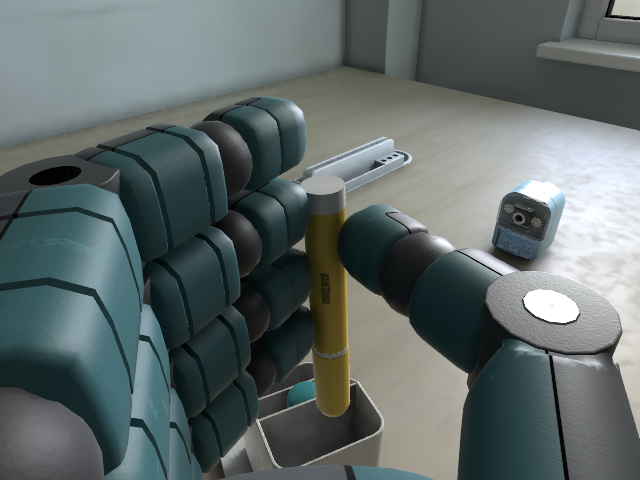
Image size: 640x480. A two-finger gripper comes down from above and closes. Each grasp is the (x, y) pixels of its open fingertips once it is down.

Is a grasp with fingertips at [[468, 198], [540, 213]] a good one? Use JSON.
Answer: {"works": false, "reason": "finger_hits_object"}

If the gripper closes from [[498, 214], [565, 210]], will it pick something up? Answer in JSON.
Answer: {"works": true}

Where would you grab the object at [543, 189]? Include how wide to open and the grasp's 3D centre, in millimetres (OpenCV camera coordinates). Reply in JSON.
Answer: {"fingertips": [[493, 205], [569, 220]], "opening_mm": 90, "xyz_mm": [265, -34, 580]}

